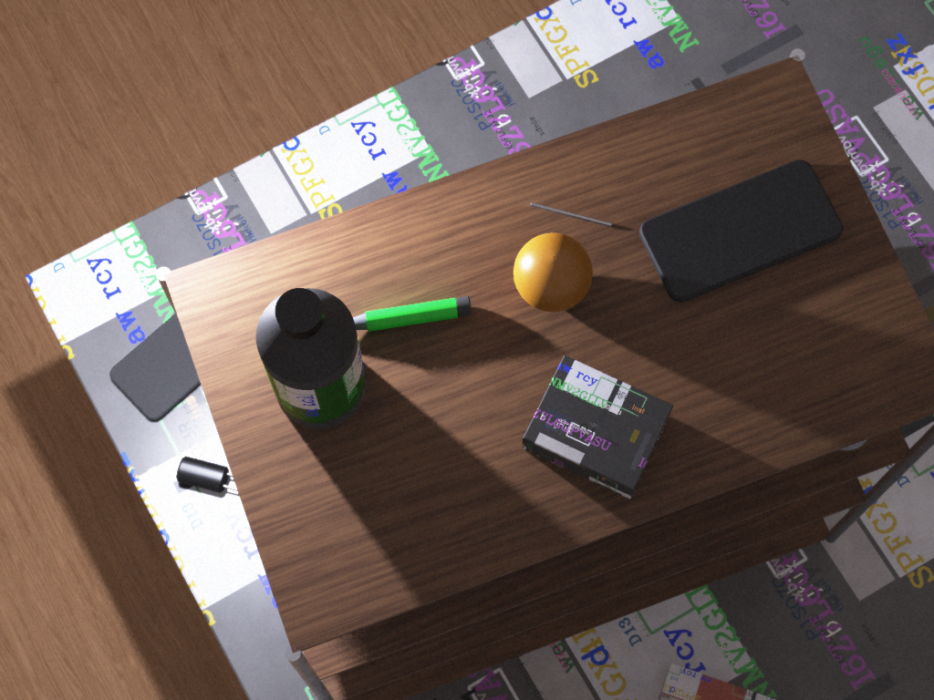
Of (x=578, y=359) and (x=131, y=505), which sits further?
(x=131, y=505)

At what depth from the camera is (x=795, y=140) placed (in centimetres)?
124.4

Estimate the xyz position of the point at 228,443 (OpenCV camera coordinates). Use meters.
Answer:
(-0.170, 0.066, 1.170)

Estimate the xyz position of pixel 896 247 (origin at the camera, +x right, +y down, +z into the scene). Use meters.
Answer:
(0.451, -0.108, 1.728)

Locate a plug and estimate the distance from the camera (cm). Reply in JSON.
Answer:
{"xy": [203, 474], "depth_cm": 162.9}

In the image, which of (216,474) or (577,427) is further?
(216,474)

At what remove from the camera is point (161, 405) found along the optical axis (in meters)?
1.666

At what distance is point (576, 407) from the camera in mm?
1149

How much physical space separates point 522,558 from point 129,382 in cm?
66.3

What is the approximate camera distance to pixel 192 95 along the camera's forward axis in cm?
252.9

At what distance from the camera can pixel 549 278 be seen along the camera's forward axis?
1.152m

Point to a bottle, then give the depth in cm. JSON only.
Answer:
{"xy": [312, 357], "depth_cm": 105.6}

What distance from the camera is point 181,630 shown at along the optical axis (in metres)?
2.270

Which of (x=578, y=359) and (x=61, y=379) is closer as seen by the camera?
(x=578, y=359)

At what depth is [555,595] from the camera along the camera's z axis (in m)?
1.450

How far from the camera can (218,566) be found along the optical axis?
5.321 feet

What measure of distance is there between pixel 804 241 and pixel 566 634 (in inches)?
21.51

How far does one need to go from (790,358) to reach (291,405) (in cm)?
36.1

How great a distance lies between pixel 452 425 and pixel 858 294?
31.3cm
